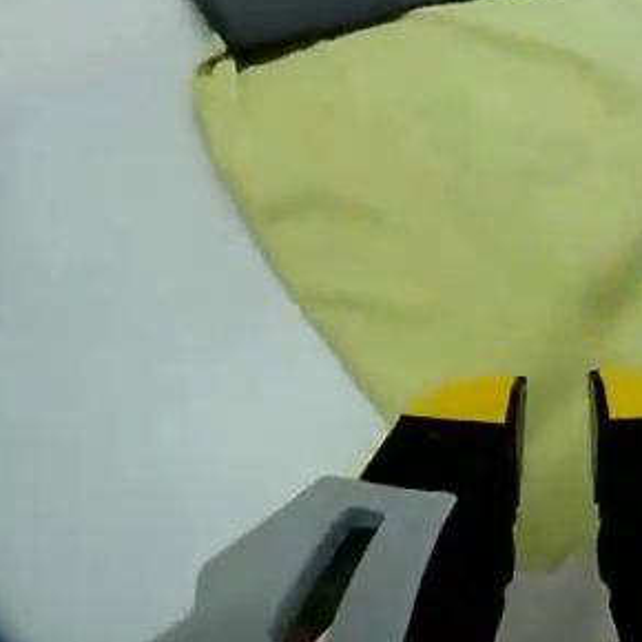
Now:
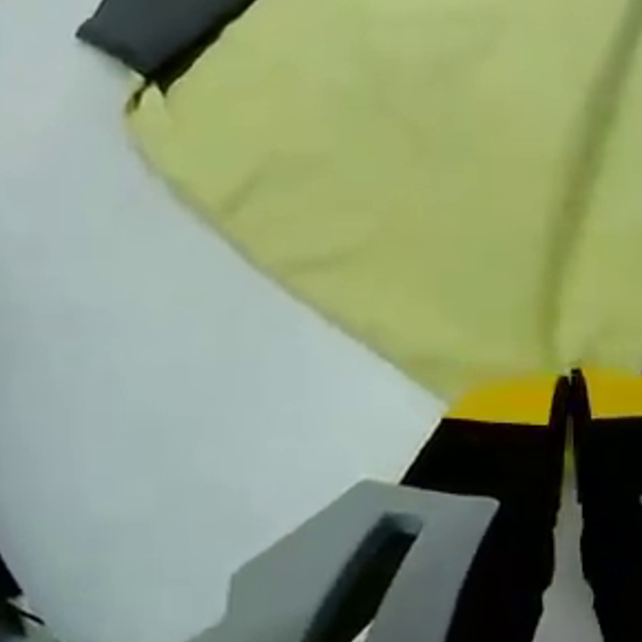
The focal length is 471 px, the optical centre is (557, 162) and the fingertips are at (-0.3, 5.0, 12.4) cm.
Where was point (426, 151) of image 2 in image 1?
[476, 244]
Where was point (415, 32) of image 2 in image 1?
[496, 131]
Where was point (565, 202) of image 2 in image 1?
[585, 333]
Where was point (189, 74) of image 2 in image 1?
[270, 67]
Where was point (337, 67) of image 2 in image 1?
[414, 131]
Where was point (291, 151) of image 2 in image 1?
[350, 191]
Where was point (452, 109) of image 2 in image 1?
[510, 216]
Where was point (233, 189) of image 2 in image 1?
[281, 198]
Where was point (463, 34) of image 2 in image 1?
[539, 152]
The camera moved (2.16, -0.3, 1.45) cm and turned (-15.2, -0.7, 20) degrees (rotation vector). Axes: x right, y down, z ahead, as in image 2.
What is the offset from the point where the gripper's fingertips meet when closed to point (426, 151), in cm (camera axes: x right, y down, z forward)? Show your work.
In image 1: (476, 244)
Lens distortion: small
With the camera's turn undone = (476, 244) rotated by (15.2, 0.7, -20) degrees = (494, 142)
Parallax in x = 494 - 426 = 68 px
Pixels from centre = 494 - 557 = -63 px
Depth = (focal length * move right - pixels from centre * move ahead) / parallax = (471 * 2.16 - (-63) * 1.45) / 68 = (1017.36 - (-91.35)) / 68 = 1108.71 / 68 = 16.3 cm
Right of the camera: about -4.7 cm
Down from the camera: about -0.4 cm
From the fingertips = (right, down, depth) - fingertips = (-4.7, -0.4, 16.3) - (-0.3, 5.0, 12.4) = (-4.4, -5.4, 3.9) cm
Between the fingers? no
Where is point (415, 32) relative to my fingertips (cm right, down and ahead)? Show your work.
In image 1: (496, 131)
Lens distortion: too large to triangulate
Depth by eye: about 18.3 cm
Right of the camera: about -5.9 cm
Down from the camera: about -5.4 cm
From the fingertips = (right, down, depth) - fingertips = (-5.9, -5.4, 18.3) - (-0.3, 5.0, 12.4) = (-5.6, -10.4, 5.9) cm
Between the fingers? no
